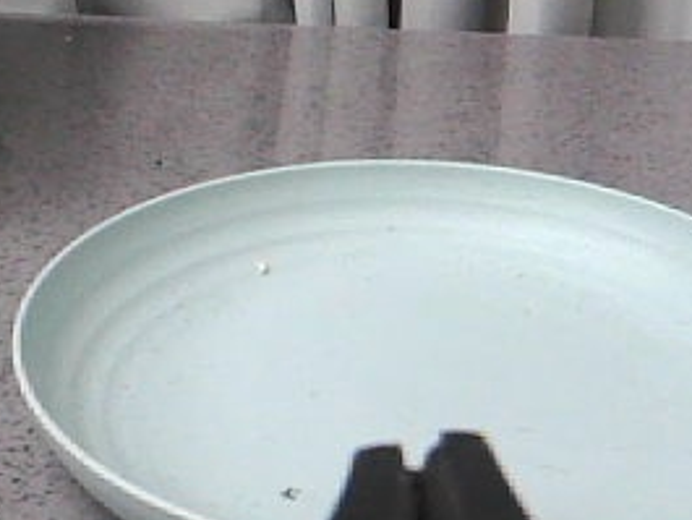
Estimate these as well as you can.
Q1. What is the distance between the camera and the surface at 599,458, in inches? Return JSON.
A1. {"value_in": 11.8}

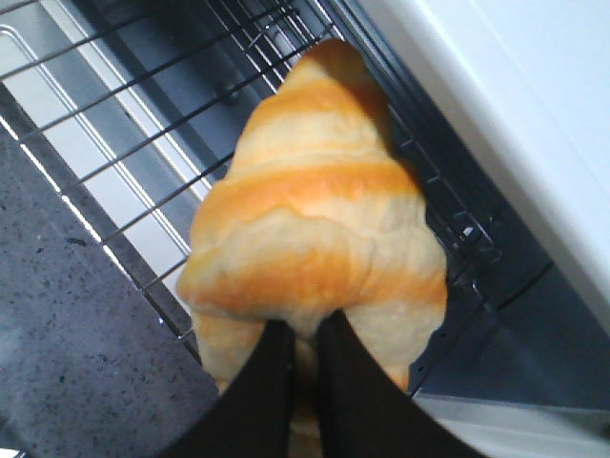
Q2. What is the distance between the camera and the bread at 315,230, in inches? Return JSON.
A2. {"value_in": 4.1}

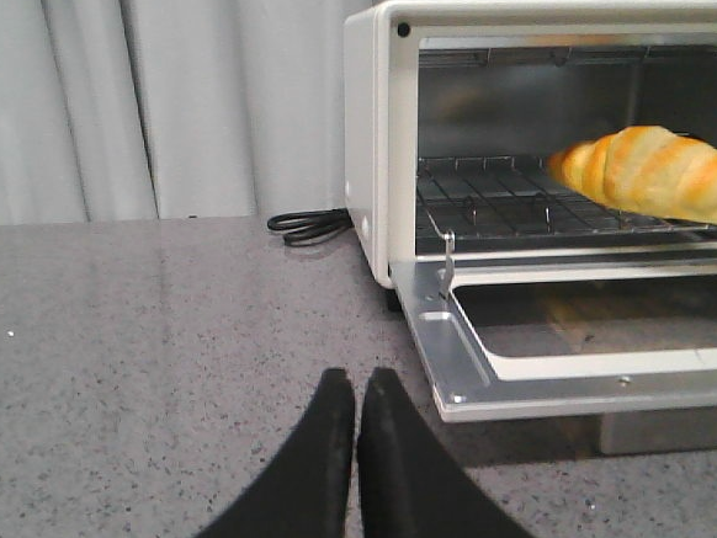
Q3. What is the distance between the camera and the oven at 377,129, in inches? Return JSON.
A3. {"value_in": 14.3}

